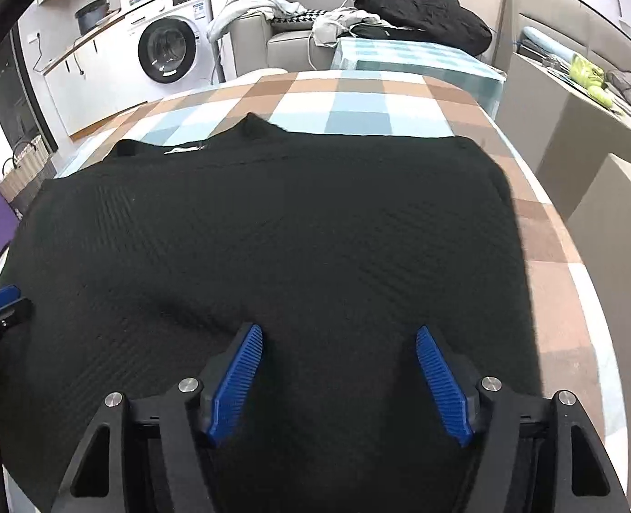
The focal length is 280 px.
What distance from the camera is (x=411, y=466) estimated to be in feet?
0.268

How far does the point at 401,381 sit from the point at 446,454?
40 mm

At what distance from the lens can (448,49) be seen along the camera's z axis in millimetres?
947

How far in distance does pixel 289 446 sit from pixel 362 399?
36mm

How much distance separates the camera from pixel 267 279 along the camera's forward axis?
0.136 m

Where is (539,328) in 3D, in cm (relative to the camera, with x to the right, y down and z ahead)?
(12.3, 4.0, 11.2)

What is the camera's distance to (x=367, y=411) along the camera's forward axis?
98 mm

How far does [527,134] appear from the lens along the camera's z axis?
0.505 metres

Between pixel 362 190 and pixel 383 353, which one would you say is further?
pixel 362 190

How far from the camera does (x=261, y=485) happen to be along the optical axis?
0.082 meters

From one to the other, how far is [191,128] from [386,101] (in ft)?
0.760

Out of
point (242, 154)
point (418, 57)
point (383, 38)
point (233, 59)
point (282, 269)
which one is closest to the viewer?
point (282, 269)

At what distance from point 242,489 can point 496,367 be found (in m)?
0.124

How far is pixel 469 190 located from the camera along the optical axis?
0.518 feet

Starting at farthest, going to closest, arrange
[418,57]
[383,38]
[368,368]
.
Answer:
[383,38] → [418,57] → [368,368]

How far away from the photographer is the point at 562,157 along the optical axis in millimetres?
414

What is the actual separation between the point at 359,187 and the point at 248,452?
0.154 m

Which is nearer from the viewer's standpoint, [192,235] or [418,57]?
[192,235]

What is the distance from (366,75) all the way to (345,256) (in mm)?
342

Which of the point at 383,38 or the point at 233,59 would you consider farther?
the point at 233,59

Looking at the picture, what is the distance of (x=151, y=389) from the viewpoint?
0.349 ft

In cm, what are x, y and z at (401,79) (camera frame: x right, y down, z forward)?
(12.2, -26.1, 33.3)

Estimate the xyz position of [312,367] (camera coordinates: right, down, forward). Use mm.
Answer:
(-2, 47, 111)
